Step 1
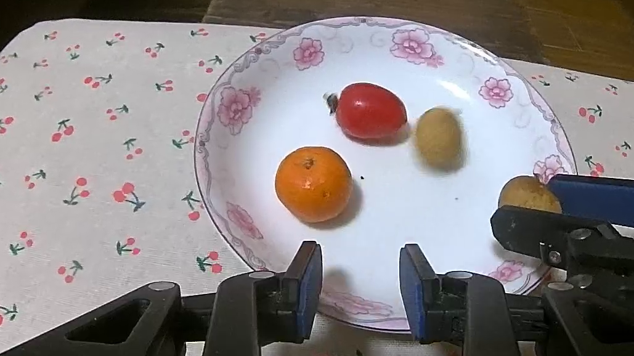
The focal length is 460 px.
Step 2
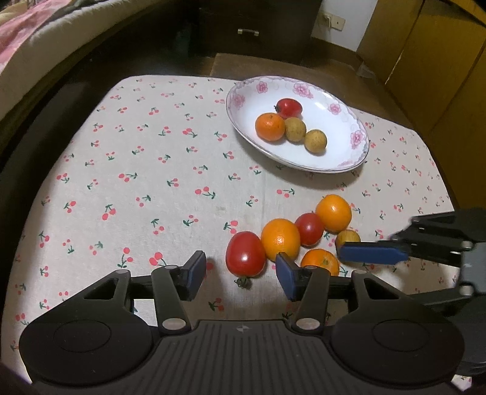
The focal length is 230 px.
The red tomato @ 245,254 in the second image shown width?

3.1 cm.

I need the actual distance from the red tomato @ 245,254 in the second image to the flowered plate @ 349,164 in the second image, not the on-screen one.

15.4 cm.

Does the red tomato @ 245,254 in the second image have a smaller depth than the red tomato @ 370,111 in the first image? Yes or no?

Yes.

